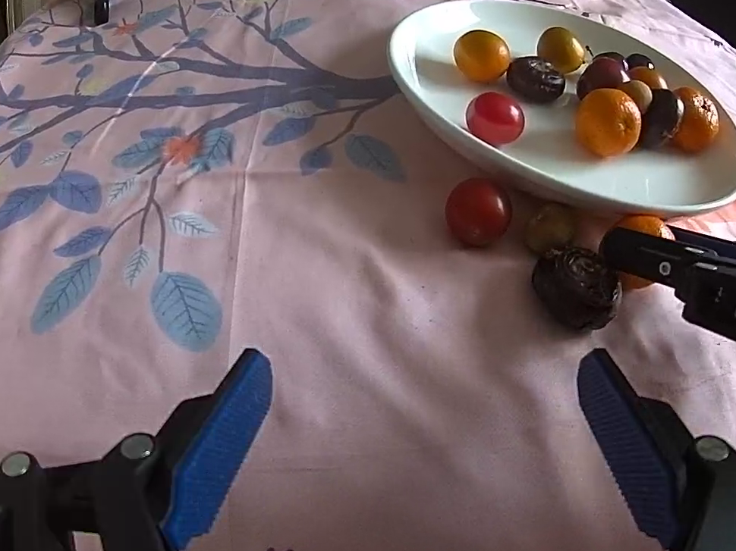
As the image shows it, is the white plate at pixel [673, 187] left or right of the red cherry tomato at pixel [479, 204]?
Right.

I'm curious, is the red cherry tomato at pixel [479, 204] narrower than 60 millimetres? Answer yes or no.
Yes.

